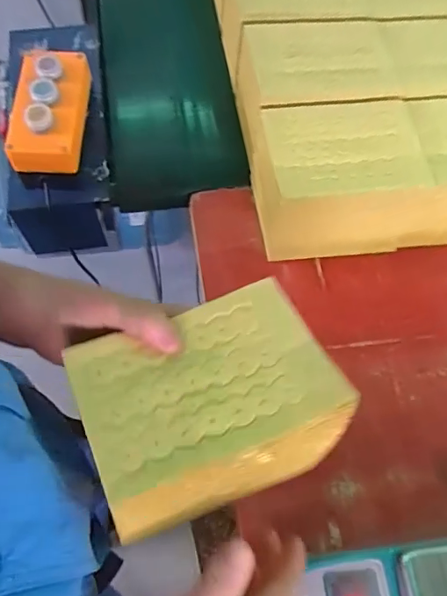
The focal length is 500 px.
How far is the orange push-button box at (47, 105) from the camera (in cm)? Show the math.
Edges: (57, 50), (38, 174)
Real size ≈ 14.1 cm
Apparent size = sqrt((57 - 38)^2 + (174 - 50)^2) = 125 px
Depth = focal length * real size / apparent size = 500 * 14.1 / 125 = 56.4 cm
